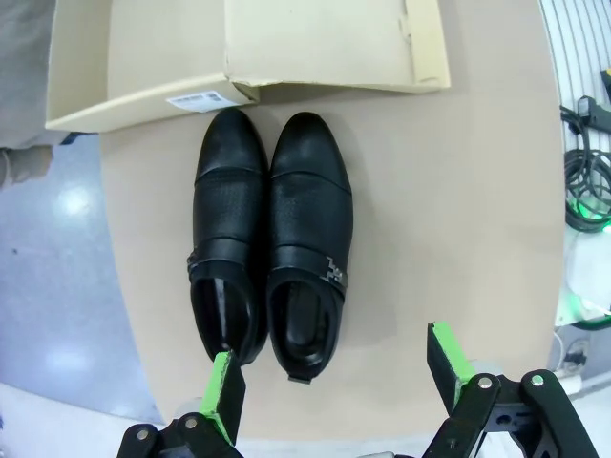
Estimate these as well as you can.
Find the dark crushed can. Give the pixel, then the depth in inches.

no dark crushed can visible

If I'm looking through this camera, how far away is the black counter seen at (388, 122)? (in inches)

not visible

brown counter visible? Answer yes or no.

yes

